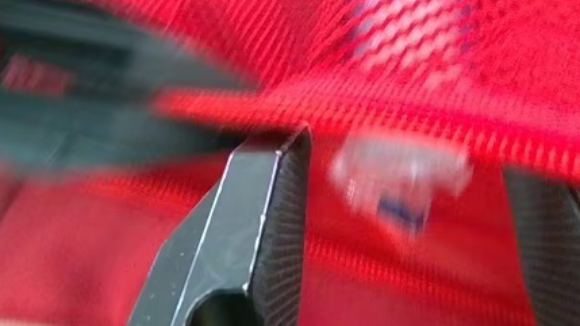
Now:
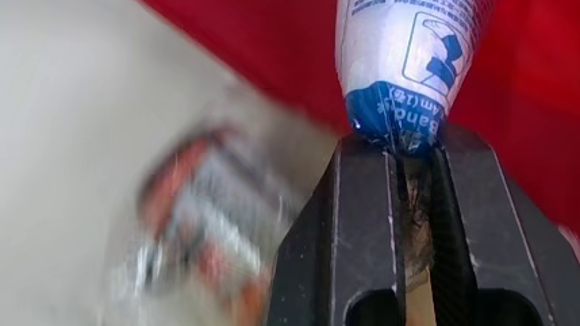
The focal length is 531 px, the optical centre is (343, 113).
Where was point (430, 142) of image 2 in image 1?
on the gripper
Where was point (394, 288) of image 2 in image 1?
on the gripper
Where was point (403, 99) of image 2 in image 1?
out of view
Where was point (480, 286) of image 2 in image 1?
on the gripper
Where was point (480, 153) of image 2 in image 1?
on the gripper
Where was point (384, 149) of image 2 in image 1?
on the gripper
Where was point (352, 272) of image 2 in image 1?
on the gripper
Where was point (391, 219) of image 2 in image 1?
on the gripper
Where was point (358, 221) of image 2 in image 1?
on the gripper
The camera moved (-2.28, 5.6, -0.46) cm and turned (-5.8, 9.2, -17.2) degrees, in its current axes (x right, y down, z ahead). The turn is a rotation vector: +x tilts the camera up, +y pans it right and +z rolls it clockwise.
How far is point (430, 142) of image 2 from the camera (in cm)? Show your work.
In image 1: it moves with the camera, so can't triangulate
Depth by eye ≈ 8.3 cm
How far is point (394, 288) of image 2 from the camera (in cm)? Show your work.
In image 1: it moves with the camera, so can't triangulate
Depth by eye ≈ 5.8 cm
